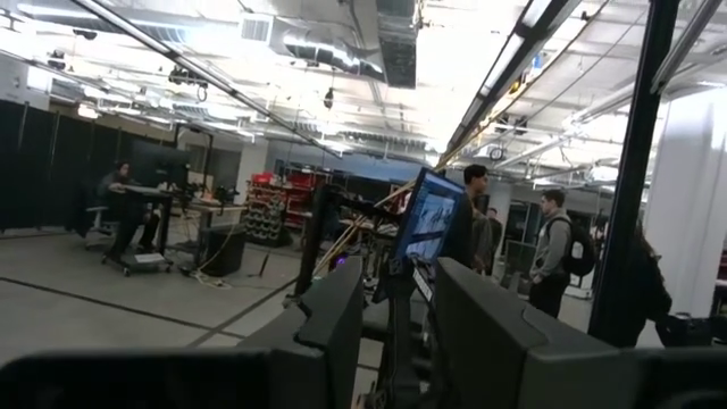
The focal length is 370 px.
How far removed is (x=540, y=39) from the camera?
2028mm

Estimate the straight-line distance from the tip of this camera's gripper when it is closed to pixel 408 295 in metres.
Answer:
0.739

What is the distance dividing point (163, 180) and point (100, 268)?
1.170 meters

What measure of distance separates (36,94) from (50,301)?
3.285 metres

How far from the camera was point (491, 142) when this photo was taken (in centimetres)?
524.5

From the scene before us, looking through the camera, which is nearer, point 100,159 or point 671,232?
point 671,232

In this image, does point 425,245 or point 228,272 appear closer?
point 425,245

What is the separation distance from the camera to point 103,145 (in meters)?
4.972

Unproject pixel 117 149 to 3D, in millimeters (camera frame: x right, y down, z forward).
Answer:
(-3459, -812, 5060)

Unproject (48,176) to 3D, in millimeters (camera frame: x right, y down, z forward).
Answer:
(-3933, -385, 4491)

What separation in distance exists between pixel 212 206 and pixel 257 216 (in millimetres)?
720

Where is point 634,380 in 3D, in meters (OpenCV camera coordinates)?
(0.027, 0.017, 0.037)

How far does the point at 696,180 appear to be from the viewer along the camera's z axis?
3347 mm

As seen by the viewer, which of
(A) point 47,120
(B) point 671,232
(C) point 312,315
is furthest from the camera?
(A) point 47,120

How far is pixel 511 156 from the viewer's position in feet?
16.988

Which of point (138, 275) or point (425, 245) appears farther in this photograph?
point (138, 275)

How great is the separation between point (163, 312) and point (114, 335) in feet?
1.648

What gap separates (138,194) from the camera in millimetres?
4211

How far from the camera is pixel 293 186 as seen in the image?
18.118 ft

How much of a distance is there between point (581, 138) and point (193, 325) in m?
5.021

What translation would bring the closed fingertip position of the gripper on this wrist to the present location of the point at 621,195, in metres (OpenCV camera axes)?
(0.476, -0.042, 0.584)

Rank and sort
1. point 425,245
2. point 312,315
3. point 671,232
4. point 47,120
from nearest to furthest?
point 312,315
point 425,245
point 671,232
point 47,120

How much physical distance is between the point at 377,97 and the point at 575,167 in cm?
286.4

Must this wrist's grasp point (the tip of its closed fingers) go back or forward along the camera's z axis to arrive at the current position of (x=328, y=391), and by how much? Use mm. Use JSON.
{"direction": "back", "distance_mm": 50}

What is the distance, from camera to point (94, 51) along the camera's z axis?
4889 mm

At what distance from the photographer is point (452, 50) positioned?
3.599 m

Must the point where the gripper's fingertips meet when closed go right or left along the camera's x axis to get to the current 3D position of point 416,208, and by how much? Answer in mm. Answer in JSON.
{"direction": "right", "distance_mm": 139}
